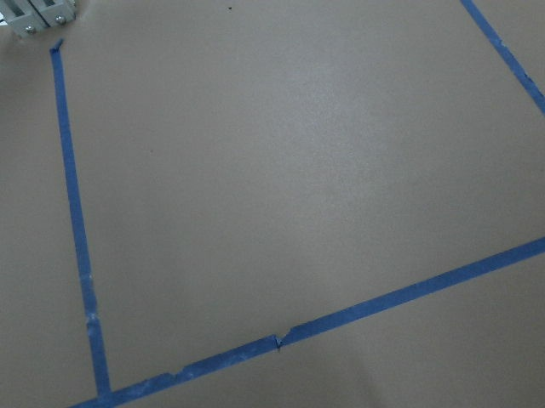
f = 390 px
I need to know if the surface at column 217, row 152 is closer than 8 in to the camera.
no

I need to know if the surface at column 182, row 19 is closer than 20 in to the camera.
yes

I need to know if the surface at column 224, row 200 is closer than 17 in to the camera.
yes

